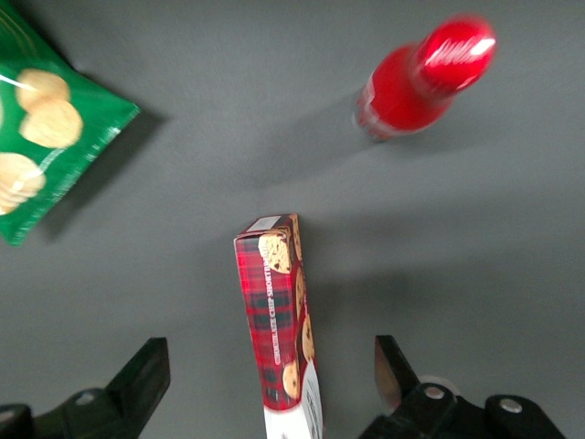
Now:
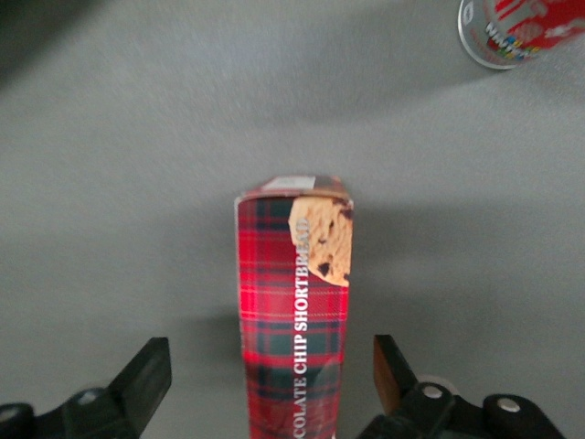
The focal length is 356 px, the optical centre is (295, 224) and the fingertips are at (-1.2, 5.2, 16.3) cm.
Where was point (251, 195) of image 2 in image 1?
[241, 235]
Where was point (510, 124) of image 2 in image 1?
[395, 170]
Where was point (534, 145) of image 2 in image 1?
[411, 180]
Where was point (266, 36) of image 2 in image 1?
[245, 138]
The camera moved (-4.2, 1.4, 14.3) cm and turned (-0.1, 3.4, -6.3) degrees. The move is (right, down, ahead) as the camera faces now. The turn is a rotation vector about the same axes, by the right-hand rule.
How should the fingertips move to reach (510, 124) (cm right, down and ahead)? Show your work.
Same point in image 1: (395, 170)
Lens distortion: small
Without the rotation = (395, 170) rotated by (0.1, -3.4, 6.3) degrees = (378, 180)
Parallax in x = 378 − 510 = -132 px
Pixels from centre = 378 − 295 = 83 px
Depth = (focal length × move right − pixels from centre × move ahead) / parallax = (356 × (-4.2) − 83 × 14.3) / (-132) = (-1495.2 − 1186.9) / (-132) = -2682.1 / (-132) = 20.3 cm
Right of the camera ≈ 12.4 cm
Down from the camera ≈ -5.8 cm
From the fingertips = (right, down, depth) − fingertips = (12.4, -5.8, 20.3) − (-1.2, 5.2, 16.3) = (13.6, -11.0, 4.0) cm
Would closing now pinch that exact spot? no
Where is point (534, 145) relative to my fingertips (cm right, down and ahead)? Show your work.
Same point in image 1: (411, 180)
Lens distortion: small
Without the rotation = (411, 180) rotated by (0.1, -3.4, 6.3) degrees = (392, 192)
Parallax in x = 392 − 534 = -142 px
Pixels from centre = 392 − 295 = 97 px
Depth = (focal length × move right − pixels from centre × move ahead) / parallax = (356 × (-4.2) − 97 × 14.3) / (-142) = (-1495.2 − 1387.1) / (-142) = -2882.3 / (-142) = 20.3 cm
Right of the camera ≈ 13.8 cm
Down from the camera ≈ -4.5 cm
From the fingertips = (right, down, depth) − fingertips = (13.8, -4.5, 20.3) − (-1.2, 5.2, 16.3) = (15.0, -9.7, 4.0) cm
Would closing now pinch that exact spot? no
